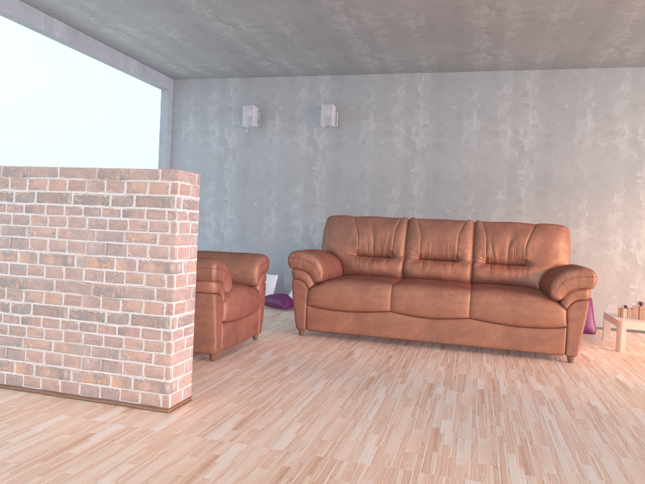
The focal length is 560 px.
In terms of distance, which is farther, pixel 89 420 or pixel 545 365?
pixel 545 365

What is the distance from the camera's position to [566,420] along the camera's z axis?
2.59 m

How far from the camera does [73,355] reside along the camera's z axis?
2557mm

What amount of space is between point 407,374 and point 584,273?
145cm

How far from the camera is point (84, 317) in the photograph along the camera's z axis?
2.54 meters

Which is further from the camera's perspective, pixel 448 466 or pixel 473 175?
pixel 473 175

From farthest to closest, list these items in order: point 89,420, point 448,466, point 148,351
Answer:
point 148,351
point 89,420
point 448,466

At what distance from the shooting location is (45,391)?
2.60 m

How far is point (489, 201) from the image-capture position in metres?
5.57

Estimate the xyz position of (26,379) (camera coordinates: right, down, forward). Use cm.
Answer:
(-139, 64, 263)

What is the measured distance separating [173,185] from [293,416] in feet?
3.73

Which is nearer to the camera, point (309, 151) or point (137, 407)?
point (137, 407)

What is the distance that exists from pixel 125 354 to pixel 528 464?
1721 millimetres

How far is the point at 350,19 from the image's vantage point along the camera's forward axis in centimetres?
435

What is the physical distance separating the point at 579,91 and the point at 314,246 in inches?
119

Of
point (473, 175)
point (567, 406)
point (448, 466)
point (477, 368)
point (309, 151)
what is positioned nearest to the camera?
point (448, 466)

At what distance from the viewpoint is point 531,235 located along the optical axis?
454 cm

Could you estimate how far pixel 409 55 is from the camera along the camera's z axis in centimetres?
518

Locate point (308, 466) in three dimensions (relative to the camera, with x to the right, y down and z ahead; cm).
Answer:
(-5, 78, 195)

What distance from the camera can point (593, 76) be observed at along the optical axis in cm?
530

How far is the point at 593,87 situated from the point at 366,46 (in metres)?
2.22

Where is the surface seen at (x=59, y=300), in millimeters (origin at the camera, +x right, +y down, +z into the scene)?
(-1211, 271, 2573)

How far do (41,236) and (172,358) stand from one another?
856mm
